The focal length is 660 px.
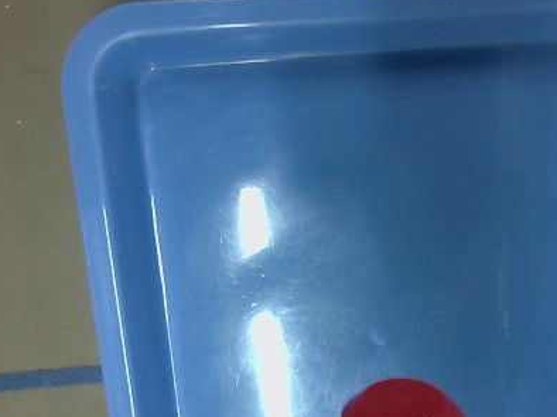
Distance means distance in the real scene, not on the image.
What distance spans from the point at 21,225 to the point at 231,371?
12.4cm

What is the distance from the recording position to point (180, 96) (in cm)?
31.6

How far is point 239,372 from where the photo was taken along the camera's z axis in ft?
1.099

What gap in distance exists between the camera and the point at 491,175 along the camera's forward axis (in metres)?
0.312

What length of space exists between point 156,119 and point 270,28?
0.071 m

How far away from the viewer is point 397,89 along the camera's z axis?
30.9 centimetres

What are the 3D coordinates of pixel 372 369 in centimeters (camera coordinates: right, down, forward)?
(4.8, 8.3, 33.0)

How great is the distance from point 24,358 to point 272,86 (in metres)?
0.185

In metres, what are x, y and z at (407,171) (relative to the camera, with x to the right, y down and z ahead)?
(0.062, -0.018, 0.315)

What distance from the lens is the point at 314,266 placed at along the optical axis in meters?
0.325

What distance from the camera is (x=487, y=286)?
32.0 cm

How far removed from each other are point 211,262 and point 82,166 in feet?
0.244

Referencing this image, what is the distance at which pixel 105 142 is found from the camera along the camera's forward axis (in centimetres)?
29.9

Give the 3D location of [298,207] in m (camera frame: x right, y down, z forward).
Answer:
(0.010, -0.001, 0.321)

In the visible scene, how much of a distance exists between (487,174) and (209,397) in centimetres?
18.0

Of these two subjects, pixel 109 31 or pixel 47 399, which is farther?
pixel 47 399

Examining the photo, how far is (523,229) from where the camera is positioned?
31.5cm

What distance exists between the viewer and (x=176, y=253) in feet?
1.075

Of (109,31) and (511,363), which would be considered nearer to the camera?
(109,31)

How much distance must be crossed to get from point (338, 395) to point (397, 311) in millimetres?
54
